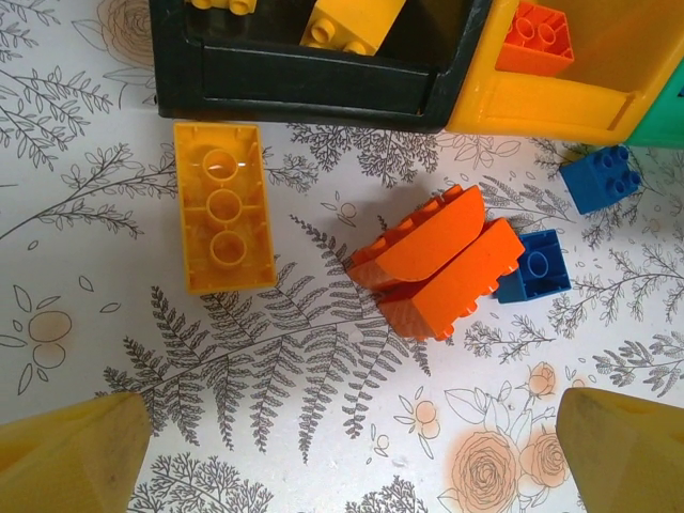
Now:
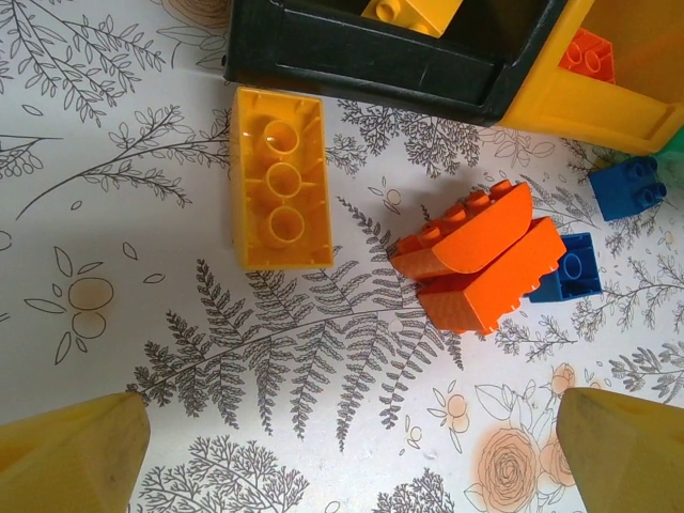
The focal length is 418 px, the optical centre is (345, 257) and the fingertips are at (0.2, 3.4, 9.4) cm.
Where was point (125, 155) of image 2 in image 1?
[78, 194]
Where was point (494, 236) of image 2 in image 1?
[442, 242]
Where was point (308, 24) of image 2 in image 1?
[230, 57]
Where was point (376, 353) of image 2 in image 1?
[337, 364]
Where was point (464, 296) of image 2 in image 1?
[413, 304]
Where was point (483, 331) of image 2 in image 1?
[437, 337]
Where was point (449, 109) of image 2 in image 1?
[389, 121]
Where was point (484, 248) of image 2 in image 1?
[432, 255]
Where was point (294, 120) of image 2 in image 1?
[236, 146]
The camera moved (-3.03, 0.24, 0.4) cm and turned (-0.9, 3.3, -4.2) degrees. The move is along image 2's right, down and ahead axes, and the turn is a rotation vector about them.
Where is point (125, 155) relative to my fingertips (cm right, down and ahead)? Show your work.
Match in image 1: (78, 194)
Lens distortion: small
Without the rotation = (78, 194) rotated by (0.9, -3.3, 4.2) degrees = (48, 163)
Shift in x = 48 - 125 = -77 px
Pixels from centre = 48 - 345 = -297 px
Depth = (focal length · move right - pixels from centre · move ahead) / shift = (418 · (-3.03) - (-297) · 0.4) / (-77) = (-1266.54 - (-118.8)) / (-77) = -1147.74 / (-77) = 14.9 cm
Right of the camera = (x - centre x) · depth / focal length = (125 - 345) · 14.9 / 418 = -7.8 cm
Down from the camera = (y - centre y) · depth / focal length = (155 - 257) · 14.9 / 418 = -3.6 cm
Offset = (right, down, depth) - fingertips = (-7.8, -3.6, 14.9) - (0.2, 3.4, 9.4) = (-8.0, -7.0, 5.5) cm
Between the fingers? no
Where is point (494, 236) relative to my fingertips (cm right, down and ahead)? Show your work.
Match in image 1: (442, 242)
Lens distortion: small
Without the rotation = (442, 242) rotated by (0.9, -3.3, 4.2) degrees = (418, 242)
Shift in x = 418 - 494 = -76 px
Pixels from centre = 418 - 345 = 73 px
Depth = (focal length · move right - pixels from centre · move ahead) / shift = (418 · (-3.03) - 73 · 0.4) / (-76) = (-1266.54 - 29.2) / (-76) = -1295.74 / (-76) = 17.0 cm
Right of the camera = (x - centre x) · depth / focal length = (494 - 345) · 17.0 / 418 = 6.1 cm
Down from the camera = (y - centre y) · depth / focal length = (236 - 257) · 17.0 / 418 = -0.9 cm
Offset = (right, down, depth) - fingertips = (6.1, -0.9, 17.0) - (0.2, 3.4, 9.4) = (5.9, -4.3, 7.6) cm
Between the fingers? no
